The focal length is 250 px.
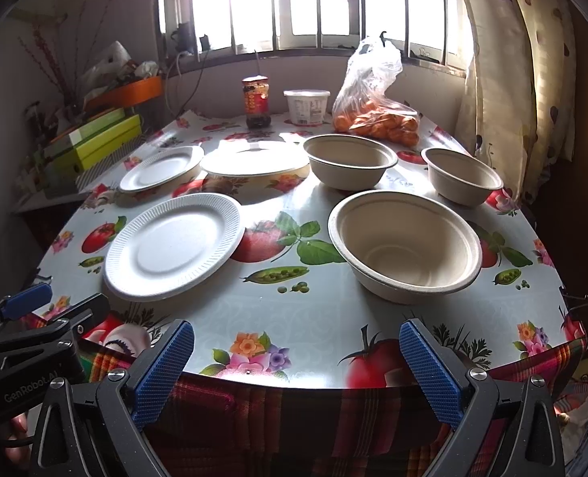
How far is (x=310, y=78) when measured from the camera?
672 millimetres

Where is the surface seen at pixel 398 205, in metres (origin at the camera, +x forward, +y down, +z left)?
(0.231, -0.034, -0.105)

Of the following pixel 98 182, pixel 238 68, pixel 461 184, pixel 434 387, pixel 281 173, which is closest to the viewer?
pixel 434 387

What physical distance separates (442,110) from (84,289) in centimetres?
100.0

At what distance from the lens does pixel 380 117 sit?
1.535ft

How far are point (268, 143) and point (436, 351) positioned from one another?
0.451m

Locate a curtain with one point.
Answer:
(516, 81)

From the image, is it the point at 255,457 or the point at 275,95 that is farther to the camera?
the point at 275,95

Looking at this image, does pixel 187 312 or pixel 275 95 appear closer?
pixel 187 312

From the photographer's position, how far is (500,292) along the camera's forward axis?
0.176 meters

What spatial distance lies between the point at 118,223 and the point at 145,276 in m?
0.152

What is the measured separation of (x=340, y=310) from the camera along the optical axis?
0.605ft

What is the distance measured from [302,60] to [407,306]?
77.8 centimetres

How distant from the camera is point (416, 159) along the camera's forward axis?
415mm

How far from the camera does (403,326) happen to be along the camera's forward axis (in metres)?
0.102

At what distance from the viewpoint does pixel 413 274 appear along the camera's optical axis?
0.669 feet

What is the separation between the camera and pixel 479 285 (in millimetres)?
187

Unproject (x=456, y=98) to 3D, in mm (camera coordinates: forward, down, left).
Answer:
(607, -487, -553)
